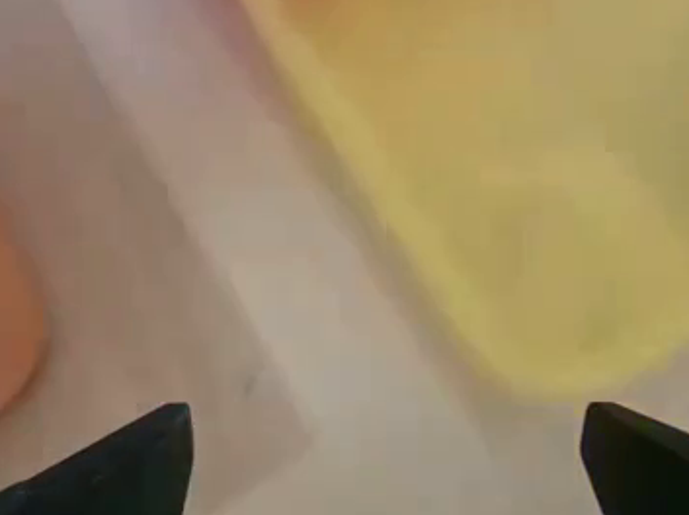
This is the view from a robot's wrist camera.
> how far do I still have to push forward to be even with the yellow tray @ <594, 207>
0.120 m
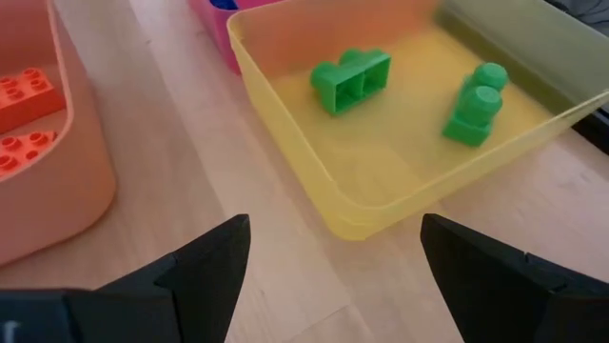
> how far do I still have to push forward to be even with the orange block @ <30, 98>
0.141 m
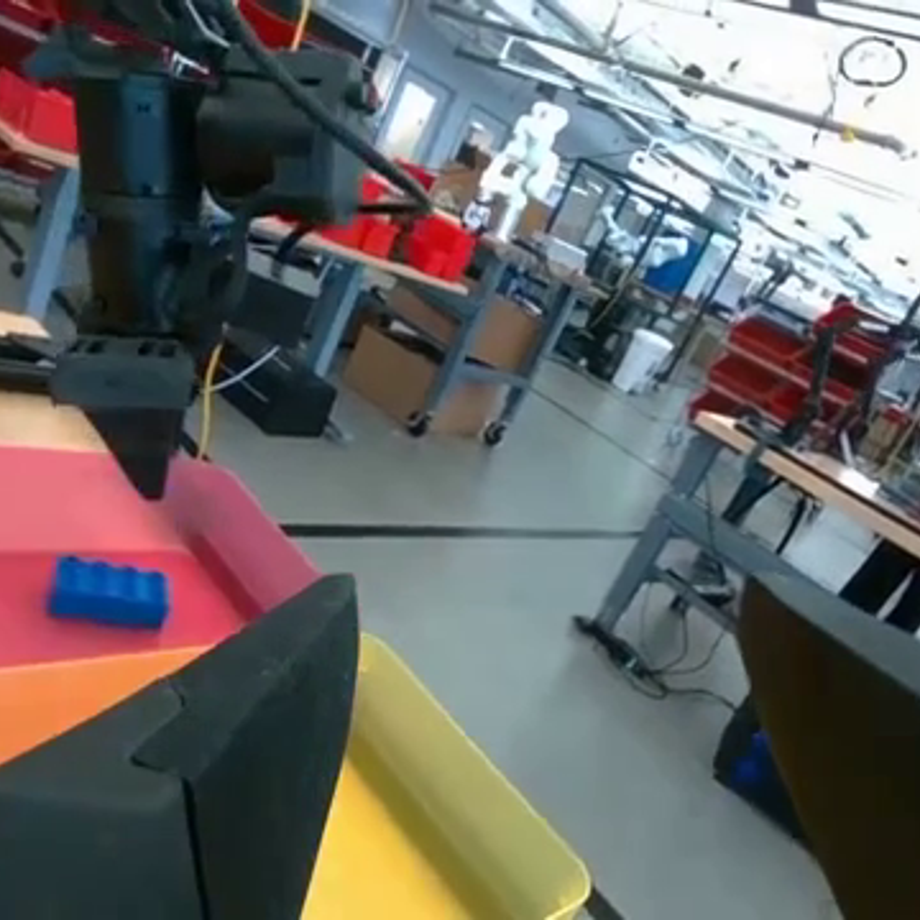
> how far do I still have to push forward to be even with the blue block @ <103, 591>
0.309 m
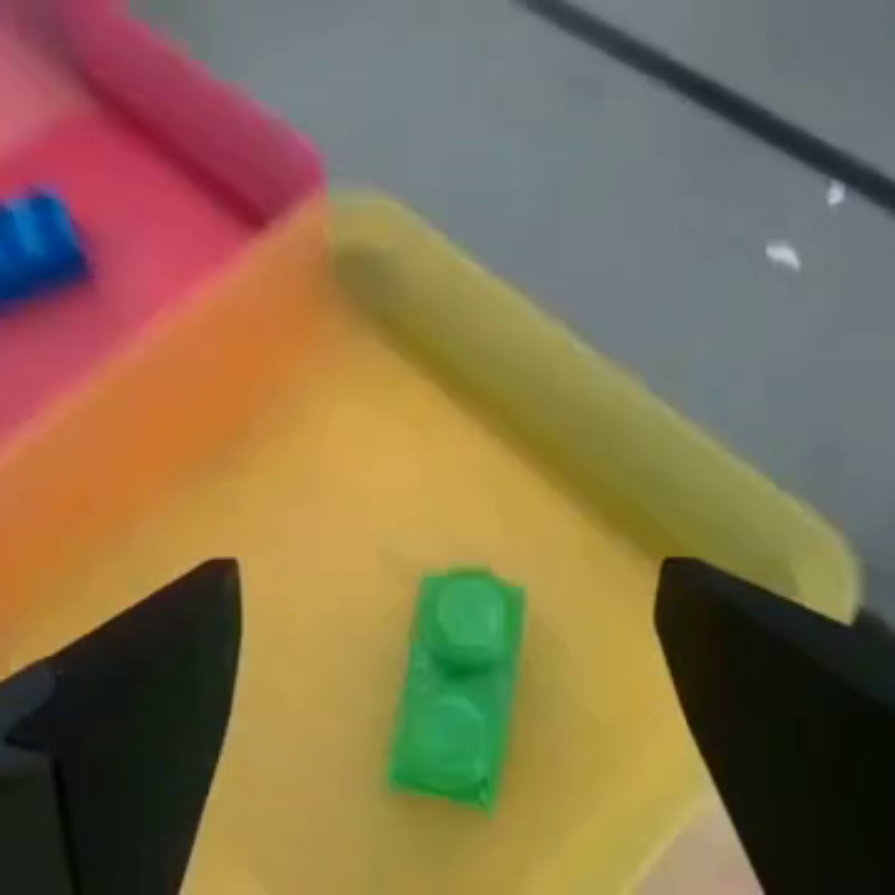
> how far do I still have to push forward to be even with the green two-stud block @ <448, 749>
0.068 m
